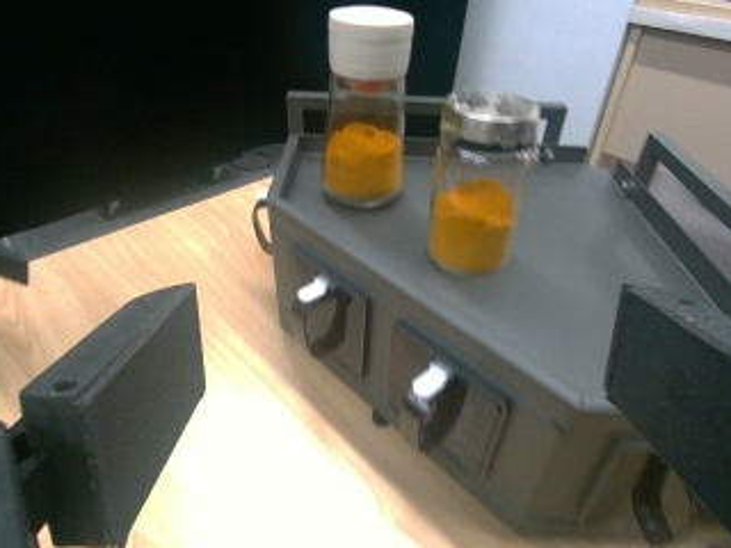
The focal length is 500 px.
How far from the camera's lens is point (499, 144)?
11.97 inches

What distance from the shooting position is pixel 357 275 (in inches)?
13.06

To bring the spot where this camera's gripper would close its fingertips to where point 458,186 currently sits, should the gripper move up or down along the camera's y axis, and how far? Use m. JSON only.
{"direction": "up", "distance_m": 0.064}

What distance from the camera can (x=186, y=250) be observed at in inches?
22.21

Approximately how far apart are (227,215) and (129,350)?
22.65 inches

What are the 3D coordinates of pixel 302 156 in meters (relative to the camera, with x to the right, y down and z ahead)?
(-0.063, -0.117, 0.495)

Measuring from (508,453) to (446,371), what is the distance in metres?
0.059

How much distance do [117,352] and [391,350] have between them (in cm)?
27.3

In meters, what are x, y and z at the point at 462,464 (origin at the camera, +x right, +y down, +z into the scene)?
(0.065, 0.128, 0.332)

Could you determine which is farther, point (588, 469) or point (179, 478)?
point (179, 478)

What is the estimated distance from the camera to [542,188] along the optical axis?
0.478 metres

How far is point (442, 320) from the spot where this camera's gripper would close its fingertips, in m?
0.178

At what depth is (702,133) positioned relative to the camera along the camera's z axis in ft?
4.869

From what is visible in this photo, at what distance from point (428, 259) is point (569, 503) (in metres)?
0.181

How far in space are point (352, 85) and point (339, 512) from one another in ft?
0.951

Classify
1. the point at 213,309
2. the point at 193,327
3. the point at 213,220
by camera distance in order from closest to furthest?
1. the point at 193,327
2. the point at 213,309
3. the point at 213,220

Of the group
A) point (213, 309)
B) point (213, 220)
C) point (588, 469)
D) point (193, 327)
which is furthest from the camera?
point (213, 220)

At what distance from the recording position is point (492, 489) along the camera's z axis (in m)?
0.319

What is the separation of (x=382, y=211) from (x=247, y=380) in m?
0.182

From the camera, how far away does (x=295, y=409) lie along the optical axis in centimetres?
39.8

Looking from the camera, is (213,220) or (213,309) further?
(213,220)

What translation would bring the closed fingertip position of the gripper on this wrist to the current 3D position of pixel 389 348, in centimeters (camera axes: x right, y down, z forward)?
(0.8, 4.4, 22.7)

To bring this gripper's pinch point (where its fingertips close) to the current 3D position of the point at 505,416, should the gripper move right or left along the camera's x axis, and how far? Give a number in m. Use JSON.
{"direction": "right", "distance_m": 0.068}

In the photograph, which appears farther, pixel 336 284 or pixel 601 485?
pixel 336 284

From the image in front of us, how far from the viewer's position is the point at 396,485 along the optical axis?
34.9 cm

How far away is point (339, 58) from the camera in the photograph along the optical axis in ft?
1.092

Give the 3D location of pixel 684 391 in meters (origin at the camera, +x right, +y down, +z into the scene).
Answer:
(0.052, 0.019, 0.081)
